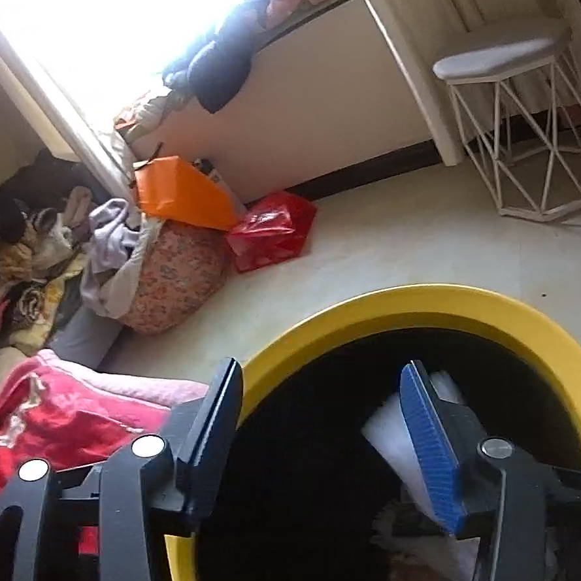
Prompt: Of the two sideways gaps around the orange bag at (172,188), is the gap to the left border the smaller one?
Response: yes

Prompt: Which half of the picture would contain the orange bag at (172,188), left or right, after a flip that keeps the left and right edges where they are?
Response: left

